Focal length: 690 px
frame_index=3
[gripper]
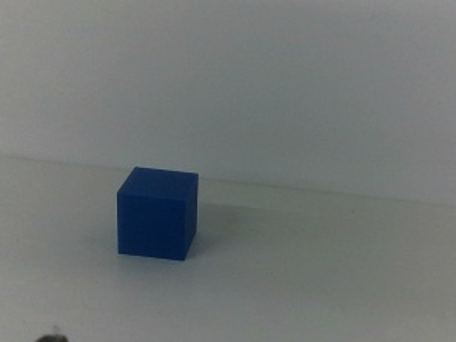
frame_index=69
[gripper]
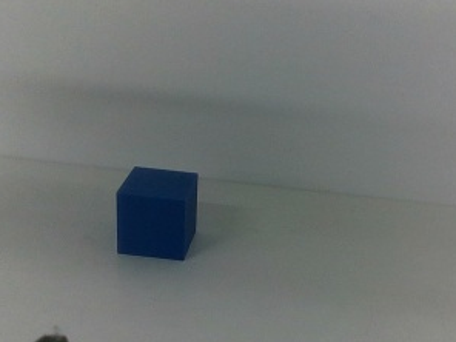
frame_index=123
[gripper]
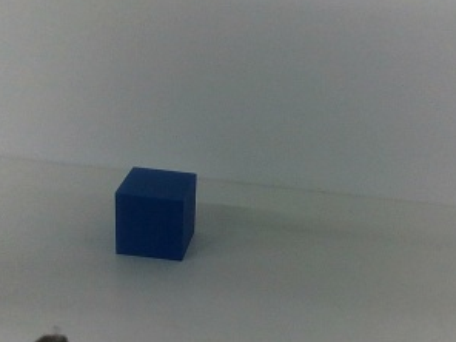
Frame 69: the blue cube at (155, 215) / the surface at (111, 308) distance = 7.8 centimeters
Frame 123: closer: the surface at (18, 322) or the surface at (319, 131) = The surface at (18, 322)
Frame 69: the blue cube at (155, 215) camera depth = 50.0 centimeters
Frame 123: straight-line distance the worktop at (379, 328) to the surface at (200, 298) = 12.1 centimeters
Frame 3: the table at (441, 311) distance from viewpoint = 47.5 centimeters
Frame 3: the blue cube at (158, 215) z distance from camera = 50.0 centimeters
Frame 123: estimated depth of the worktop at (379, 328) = 45.0 centimeters
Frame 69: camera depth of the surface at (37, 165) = 66.9 centimeters
